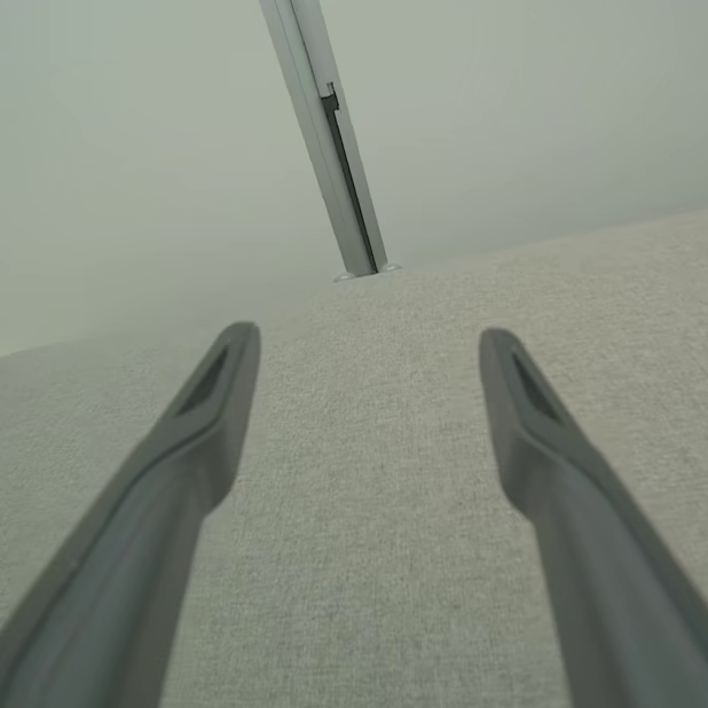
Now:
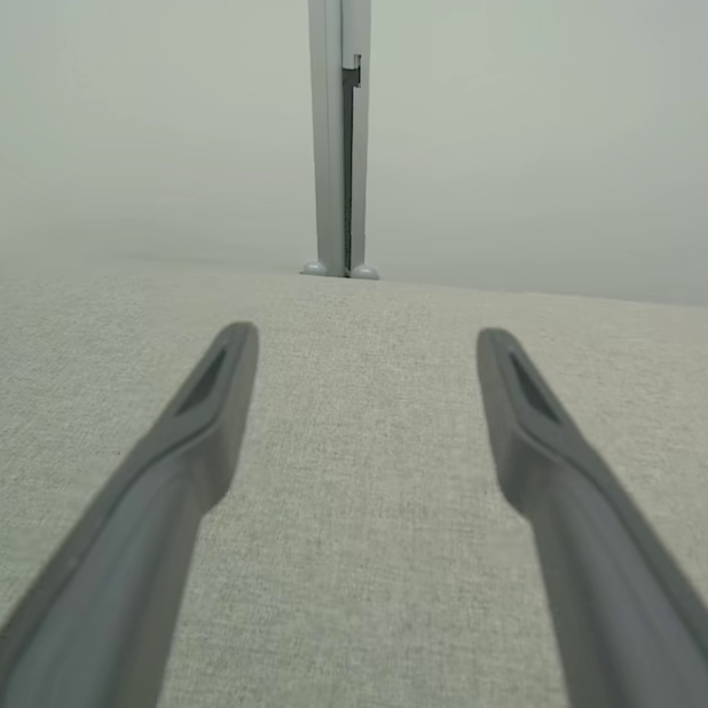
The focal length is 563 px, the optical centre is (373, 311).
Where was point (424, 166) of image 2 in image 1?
[415, 161]
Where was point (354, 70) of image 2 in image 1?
[331, 96]
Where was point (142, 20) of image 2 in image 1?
[141, 109]
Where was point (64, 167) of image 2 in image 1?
[109, 253]
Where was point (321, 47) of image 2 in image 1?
[296, 82]
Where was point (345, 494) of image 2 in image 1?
[395, 430]
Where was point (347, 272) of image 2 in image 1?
[374, 275]
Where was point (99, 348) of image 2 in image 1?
[181, 380]
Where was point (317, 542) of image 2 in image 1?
[381, 467]
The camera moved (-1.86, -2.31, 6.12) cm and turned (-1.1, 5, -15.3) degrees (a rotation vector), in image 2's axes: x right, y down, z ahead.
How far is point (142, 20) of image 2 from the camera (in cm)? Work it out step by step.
Same point in image 1: (141, 109)
Lens distortion: small
Corrected for the turn = (141, 109) rotated by (1.1, -5, 15.3) degrees = (147, 26)
Parallax in y = 26 - 20 = 6 px, too small to triangulate
Depth by eye ~ 63.6 cm
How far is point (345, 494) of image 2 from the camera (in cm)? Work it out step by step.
Same point in image 1: (395, 430)
Lens distortion: small
Corrected for the turn = (395, 430) rotated by (1.1, -5, 15.3) degrees = (316, 414)
Parallax in y = 414 - 494 = -80 px
Pixels from centre = 414 - 311 = 103 px
Depth = (focal length * move down - pixels from centre * move ahead) / parallax = (563 * (-2.31) - 103 * 6.12) / (-80) = (-1300.53 - 630.36) / (-80) = -1930.89 / (-80) = 24.1 cm
